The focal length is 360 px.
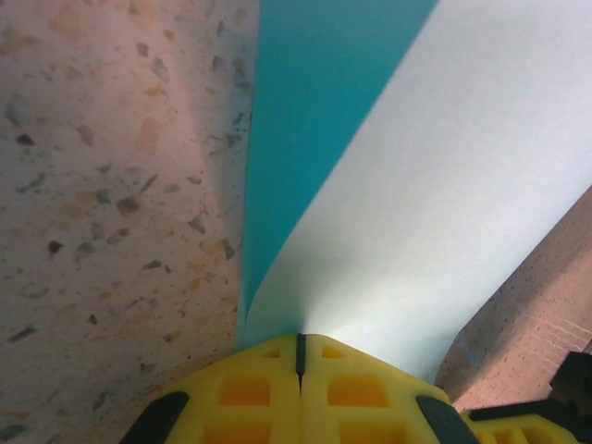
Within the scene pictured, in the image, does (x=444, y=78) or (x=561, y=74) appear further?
(x=561, y=74)

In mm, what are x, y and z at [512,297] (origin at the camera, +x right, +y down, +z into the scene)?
(120, 42, 197)

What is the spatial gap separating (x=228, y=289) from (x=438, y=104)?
6.6 cm

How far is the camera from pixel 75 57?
0.047 m

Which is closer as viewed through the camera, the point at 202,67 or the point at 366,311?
the point at 202,67

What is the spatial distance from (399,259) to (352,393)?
4.5 cm

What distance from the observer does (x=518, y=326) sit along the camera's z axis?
0.733ft

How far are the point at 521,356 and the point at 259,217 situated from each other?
0.264 metres

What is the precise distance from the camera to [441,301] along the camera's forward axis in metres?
0.134

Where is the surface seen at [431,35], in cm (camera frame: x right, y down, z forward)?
(2.9, -4.0, 7.7)

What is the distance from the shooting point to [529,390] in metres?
0.313

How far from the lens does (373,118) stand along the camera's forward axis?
0.078m

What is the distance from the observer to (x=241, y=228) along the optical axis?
0.072 meters

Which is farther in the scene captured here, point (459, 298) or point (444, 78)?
point (459, 298)

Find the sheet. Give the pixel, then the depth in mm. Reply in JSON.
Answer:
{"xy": [444, 185], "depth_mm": 103}

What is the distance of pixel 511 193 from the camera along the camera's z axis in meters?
0.132

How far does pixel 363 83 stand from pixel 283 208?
0.099 ft

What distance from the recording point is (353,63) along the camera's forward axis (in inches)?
2.73
